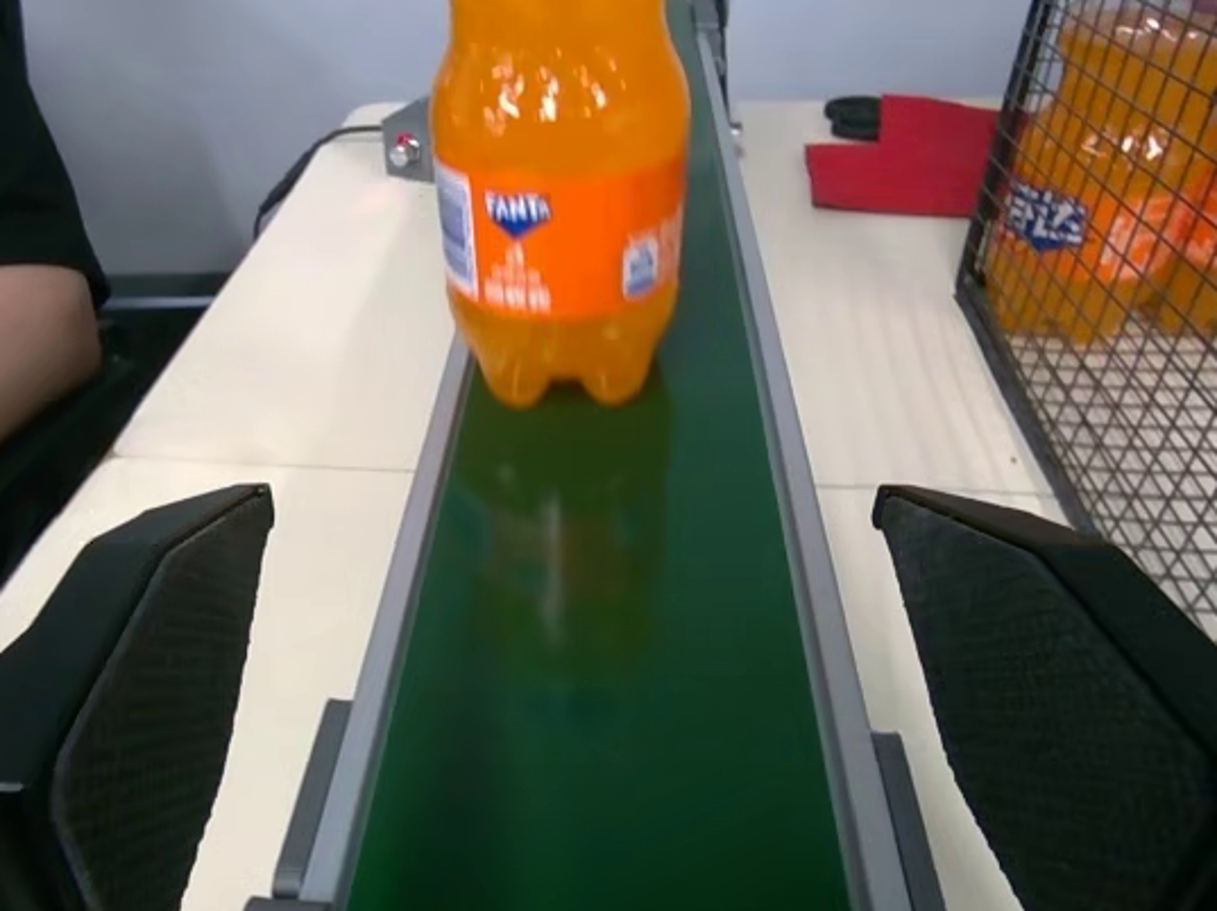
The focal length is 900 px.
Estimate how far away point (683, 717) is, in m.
0.16
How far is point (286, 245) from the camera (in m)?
0.50
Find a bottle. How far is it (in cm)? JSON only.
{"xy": [560, 100], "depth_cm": 19.2}
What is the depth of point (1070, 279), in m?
0.34
